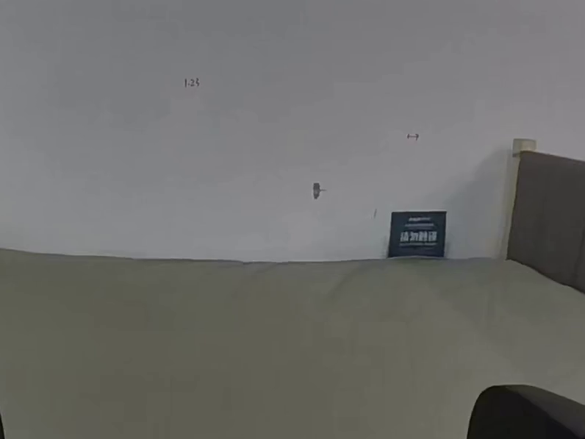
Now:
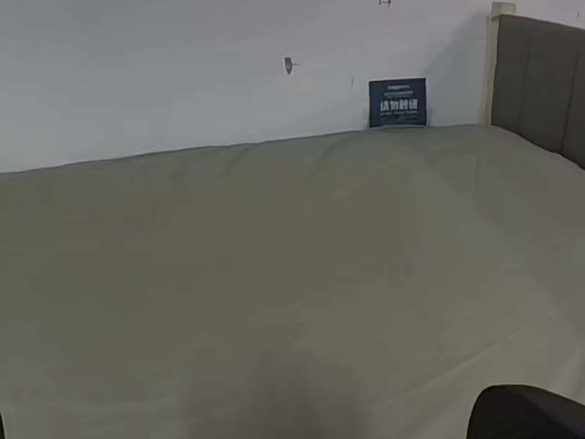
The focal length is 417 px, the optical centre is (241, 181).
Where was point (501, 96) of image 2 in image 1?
[518, 231]
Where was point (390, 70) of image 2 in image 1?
[412, 203]
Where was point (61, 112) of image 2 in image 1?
[90, 203]
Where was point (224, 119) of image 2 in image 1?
[247, 235]
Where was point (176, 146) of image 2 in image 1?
[197, 255]
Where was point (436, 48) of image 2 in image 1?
[458, 182]
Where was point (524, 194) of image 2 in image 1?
[535, 326]
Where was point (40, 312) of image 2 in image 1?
[45, 392]
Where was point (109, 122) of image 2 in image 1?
[134, 222]
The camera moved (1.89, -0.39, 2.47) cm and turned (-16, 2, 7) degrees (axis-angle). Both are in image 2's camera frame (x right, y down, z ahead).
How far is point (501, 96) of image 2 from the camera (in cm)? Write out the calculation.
Match in image 1: (518, 231)
Lens distortion: too large to triangulate
Depth ≈ 96.9 cm
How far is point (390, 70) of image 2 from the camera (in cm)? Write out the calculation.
Match in image 1: (412, 203)
Lens distortion: too large to triangulate
Depth ≈ 107.6 cm
